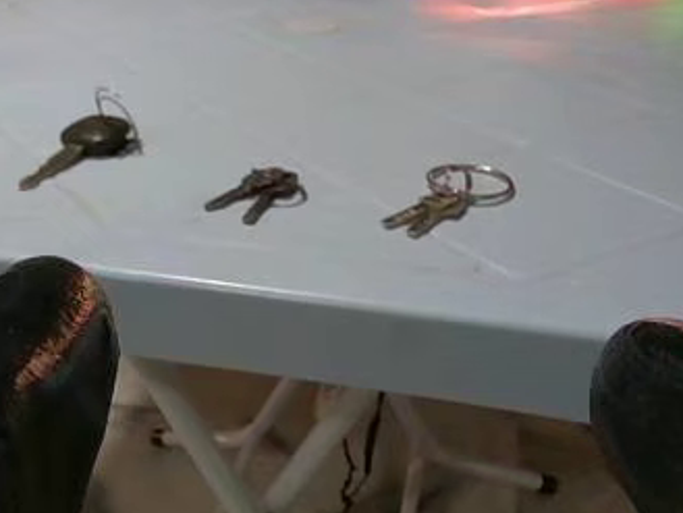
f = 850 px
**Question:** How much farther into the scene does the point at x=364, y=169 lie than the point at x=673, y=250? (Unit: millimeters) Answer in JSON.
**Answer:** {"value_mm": 64}

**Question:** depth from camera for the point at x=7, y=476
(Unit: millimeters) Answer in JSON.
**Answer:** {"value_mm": 66}

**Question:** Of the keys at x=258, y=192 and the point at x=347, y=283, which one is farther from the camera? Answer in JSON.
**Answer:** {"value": "keys at x=258, y=192"}

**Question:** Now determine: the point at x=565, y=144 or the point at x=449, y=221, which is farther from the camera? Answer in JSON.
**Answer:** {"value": "point at x=565, y=144"}

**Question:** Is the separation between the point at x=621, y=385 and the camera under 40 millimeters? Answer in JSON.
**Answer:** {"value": false}

